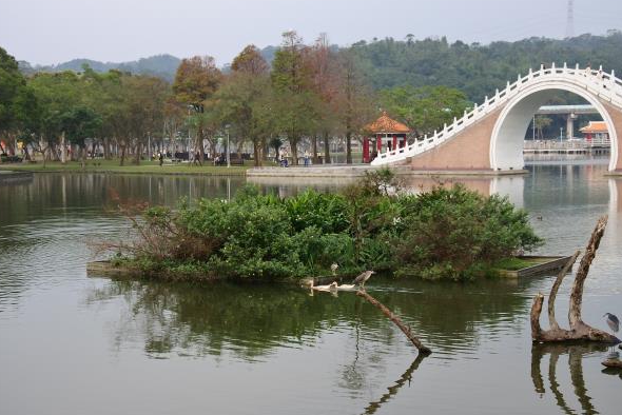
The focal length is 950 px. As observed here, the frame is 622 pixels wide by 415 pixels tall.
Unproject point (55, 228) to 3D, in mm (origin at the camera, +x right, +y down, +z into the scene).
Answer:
(-7498, 602, 27637)

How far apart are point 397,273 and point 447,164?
42974 millimetres

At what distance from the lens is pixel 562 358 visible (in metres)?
12.3

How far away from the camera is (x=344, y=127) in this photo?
2472 inches

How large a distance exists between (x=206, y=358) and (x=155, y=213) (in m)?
5.64

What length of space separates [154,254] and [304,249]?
2.83 metres

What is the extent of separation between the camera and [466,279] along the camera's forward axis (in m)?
17.4

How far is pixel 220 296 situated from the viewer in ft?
53.3

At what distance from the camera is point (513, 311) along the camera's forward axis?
590 inches

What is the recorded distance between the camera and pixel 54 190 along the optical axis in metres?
46.8

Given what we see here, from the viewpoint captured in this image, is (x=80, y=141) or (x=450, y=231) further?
(x=80, y=141)

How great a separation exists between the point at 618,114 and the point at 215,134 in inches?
1339

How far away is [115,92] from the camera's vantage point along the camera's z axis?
71923 mm

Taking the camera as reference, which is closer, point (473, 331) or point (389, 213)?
point (473, 331)

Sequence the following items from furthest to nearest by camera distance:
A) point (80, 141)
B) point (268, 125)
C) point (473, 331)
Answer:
point (80, 141), point (268, 125), point (473, 331)

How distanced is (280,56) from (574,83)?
2073cm

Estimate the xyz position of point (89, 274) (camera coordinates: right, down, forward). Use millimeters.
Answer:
(-4384, 1322, 18625)

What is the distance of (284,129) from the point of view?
59.2 meters

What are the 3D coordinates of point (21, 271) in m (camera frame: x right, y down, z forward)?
(-5.94, 1.31, 19.31)

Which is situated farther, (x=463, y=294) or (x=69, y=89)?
(x=69, y=89)

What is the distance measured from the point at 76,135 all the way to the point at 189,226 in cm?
5470

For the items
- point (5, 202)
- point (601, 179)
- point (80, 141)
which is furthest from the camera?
point (80, 141)

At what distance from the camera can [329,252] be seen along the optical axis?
17554 mm
